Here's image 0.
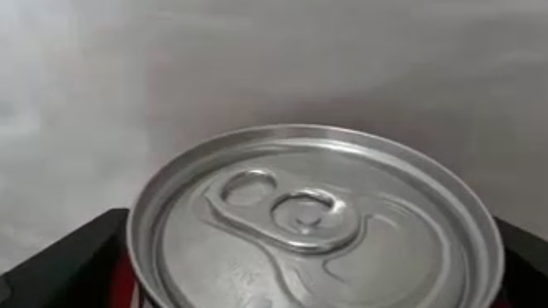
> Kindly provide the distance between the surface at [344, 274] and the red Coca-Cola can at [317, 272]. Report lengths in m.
0.004 meters
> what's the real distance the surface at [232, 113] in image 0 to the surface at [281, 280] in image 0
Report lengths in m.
0.046 meters
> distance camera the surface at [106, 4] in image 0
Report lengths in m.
0.101 meters
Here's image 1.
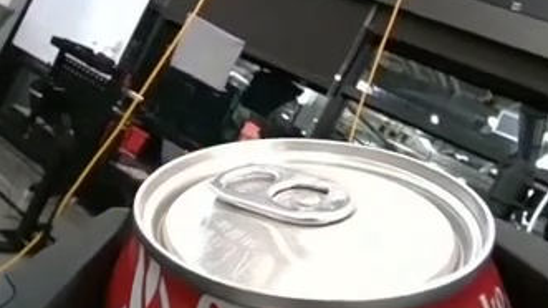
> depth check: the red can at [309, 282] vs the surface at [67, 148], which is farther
the surface at [67, 148]
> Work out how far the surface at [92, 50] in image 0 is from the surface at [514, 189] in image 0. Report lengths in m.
0.095 meters
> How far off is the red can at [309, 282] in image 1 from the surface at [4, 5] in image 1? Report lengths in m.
5.263 meters
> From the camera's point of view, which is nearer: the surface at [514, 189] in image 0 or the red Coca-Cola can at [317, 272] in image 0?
the red Coca-Cola can at [317, 272] in image 0
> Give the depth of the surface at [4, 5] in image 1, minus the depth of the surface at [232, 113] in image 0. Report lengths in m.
4.436 meters
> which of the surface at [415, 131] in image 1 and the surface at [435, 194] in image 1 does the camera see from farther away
the surface at [415, 131] in image 1
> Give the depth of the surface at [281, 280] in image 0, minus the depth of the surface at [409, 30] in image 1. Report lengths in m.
-3.529 meters
